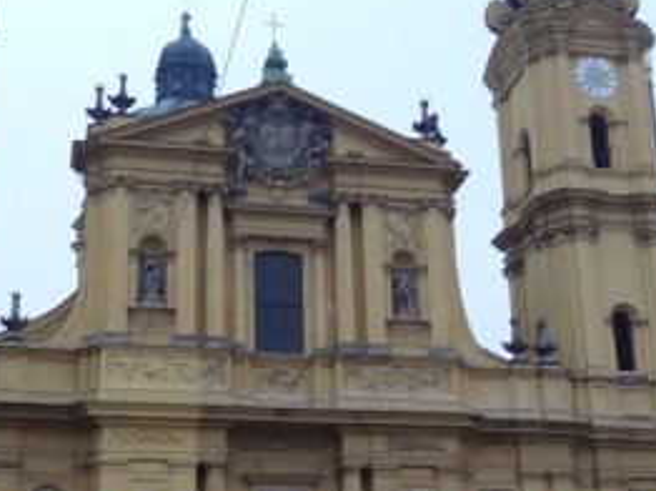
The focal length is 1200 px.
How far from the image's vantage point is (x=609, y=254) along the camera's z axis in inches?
1625

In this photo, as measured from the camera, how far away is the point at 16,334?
113 feet

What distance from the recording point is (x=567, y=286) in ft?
133

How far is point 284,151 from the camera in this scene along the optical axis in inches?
1514

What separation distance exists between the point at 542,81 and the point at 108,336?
1891 centimetres

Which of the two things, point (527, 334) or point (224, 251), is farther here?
point (527, 334)

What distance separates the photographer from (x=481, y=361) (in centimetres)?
3801

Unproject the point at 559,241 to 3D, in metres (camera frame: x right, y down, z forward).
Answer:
(7.88, -0.10, 41.07)

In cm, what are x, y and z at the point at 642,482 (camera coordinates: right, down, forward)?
(1001, 755, 3790)

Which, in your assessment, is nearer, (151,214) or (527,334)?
(151,214)

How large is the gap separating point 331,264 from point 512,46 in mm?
13279

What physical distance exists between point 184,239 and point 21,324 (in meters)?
5.43

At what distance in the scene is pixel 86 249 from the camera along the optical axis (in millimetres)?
36499

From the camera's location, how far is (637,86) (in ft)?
144

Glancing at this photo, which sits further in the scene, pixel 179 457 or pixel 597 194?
pixel 597 194

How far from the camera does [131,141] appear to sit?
3669cm

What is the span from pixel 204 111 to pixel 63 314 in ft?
25.3

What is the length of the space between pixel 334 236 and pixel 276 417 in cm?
646

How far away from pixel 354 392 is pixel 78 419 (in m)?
8.07

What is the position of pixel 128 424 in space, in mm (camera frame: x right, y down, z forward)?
(-5567, 5003, 33031)

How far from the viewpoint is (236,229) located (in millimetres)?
37279
